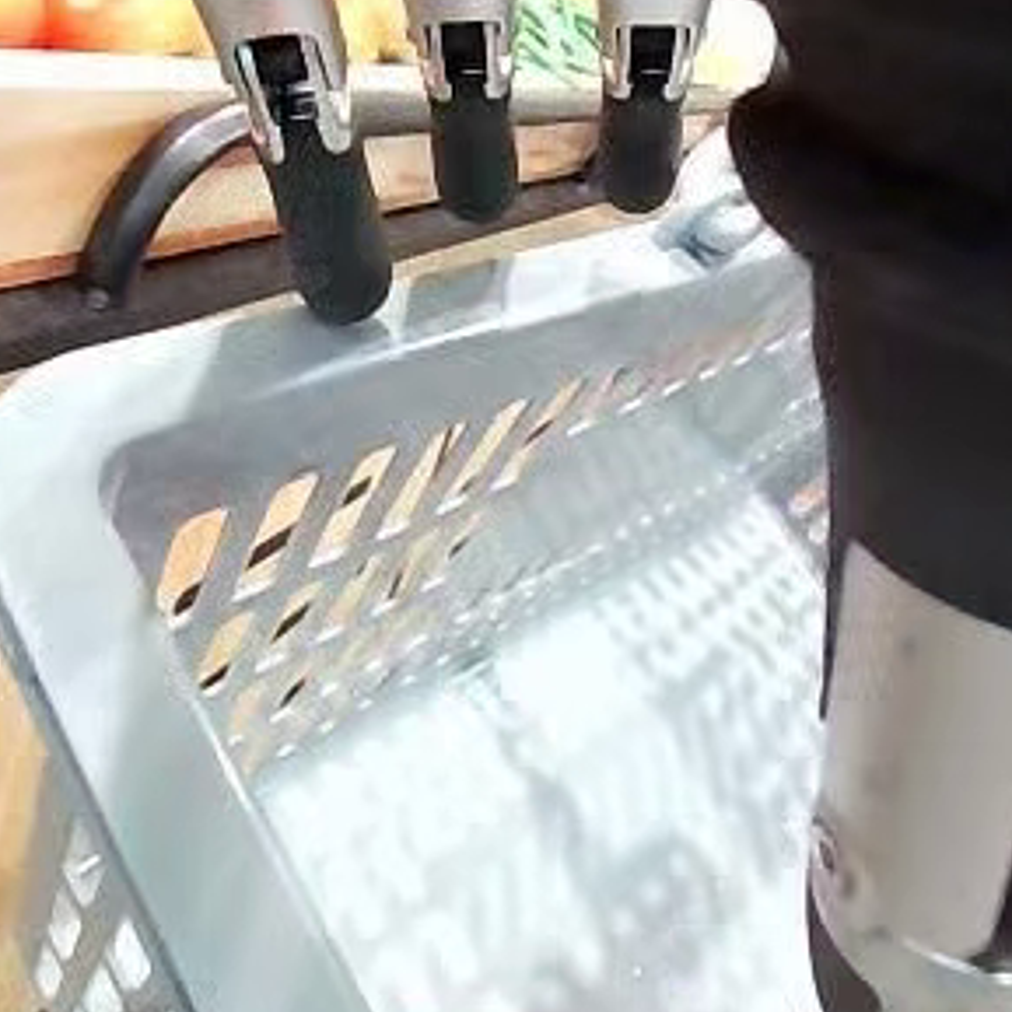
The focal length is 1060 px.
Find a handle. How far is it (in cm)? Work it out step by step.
Location: (327, 208)
Edges: (305, 123), (355, 320)
Apparent size = sqrt((355 - 305)^2 + (320 - 123)^2) = 203 px
Physical size: about 2.9 cm
Distance from the camera = focal length * physical size / apparent size = 1060 * 2.9 / 203 = 15.1 cm
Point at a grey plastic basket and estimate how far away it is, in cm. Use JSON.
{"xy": [513, 674], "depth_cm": 34.4}
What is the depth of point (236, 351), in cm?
14.7
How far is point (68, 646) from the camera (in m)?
0.117
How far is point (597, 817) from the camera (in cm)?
32.6
